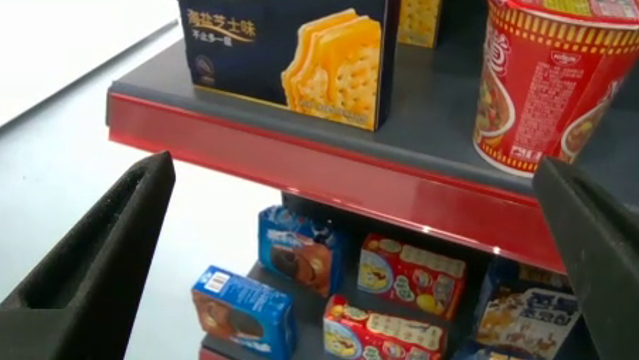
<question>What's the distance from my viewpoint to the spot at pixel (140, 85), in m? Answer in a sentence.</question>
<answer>I'd say 0.339m.</answer>
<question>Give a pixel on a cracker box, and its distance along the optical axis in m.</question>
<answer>(286, 31), 0.281m</answer>
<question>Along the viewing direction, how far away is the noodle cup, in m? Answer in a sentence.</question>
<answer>It's roughly 0.218m from the lens.</answer>
